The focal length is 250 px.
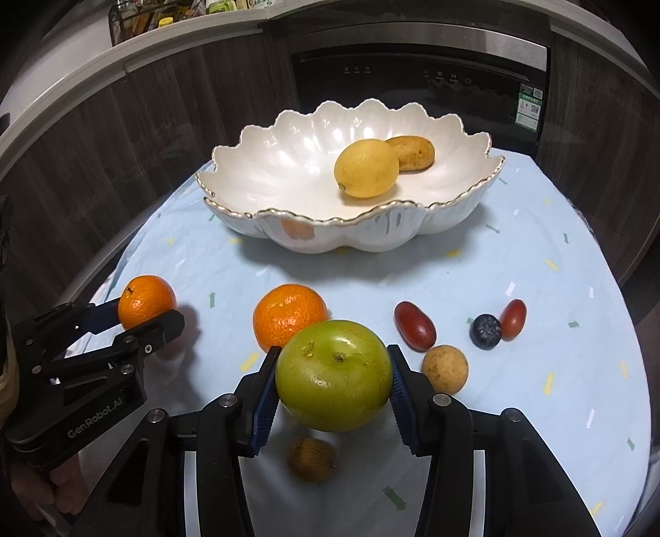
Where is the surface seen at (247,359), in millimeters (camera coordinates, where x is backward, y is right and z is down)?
(-151, -55, 48)

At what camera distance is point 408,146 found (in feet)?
0.778

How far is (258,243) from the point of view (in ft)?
0.720

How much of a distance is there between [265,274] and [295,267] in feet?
0.084

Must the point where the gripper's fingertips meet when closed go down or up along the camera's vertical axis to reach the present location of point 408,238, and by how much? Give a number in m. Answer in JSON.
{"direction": "up", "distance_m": 0.065}

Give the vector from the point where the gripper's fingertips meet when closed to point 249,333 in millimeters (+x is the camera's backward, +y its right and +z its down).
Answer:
(-34, -59, -3)

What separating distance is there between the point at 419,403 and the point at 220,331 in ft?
0.471

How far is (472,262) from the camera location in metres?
0.178

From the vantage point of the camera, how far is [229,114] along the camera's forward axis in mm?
479

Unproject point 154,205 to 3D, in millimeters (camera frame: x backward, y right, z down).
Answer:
(-451, -406, -179)

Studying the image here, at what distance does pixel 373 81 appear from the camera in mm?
414

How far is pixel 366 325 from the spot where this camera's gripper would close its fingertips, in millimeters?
37

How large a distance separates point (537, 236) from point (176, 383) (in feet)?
1.080

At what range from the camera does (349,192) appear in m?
0.216

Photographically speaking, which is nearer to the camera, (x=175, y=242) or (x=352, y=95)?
(x=175, y=242)

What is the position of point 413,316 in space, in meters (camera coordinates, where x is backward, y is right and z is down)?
(-0.143, 0.046, 0.019)

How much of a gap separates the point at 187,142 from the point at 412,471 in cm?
65.2

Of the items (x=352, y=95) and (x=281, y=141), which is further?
(x=352, y=95)

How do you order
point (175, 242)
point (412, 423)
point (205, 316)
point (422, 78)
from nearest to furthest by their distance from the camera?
1. point (412, 423)
2. point (205, 316)
3. point (175, 242)
4. point (422, 78)

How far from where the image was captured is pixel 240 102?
47.9 centimetres

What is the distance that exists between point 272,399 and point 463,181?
0.235 metres

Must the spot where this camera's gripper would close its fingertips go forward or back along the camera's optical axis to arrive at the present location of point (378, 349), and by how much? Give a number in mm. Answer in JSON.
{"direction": "back", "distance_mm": 37}

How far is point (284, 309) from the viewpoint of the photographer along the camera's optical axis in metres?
0.134

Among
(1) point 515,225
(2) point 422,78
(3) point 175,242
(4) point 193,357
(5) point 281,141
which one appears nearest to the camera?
(4) point 193,357

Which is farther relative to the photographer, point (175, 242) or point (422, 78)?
point (422, 78)

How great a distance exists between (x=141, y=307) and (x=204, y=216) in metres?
0.168

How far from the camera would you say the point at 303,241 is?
153 mm
